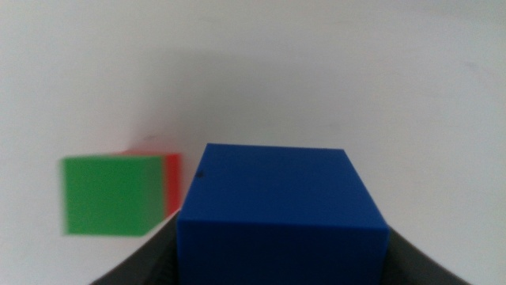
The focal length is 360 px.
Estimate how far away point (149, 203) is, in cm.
22.1
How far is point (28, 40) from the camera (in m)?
0.324
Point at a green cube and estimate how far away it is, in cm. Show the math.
Position in the image: (113, 183)
Edge pixels: (64, 195), (163, 195)
Span in pixels = 163 - 64 = 99 px
Physical span ≈ 6.2 cm
Distance from the camera = focal length · physical span / span in pixels = 360 · 6.2 / 99 = 22.5 cm
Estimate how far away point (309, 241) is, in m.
0.090
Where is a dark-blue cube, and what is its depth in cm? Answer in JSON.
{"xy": [281, 225], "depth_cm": 8.9}
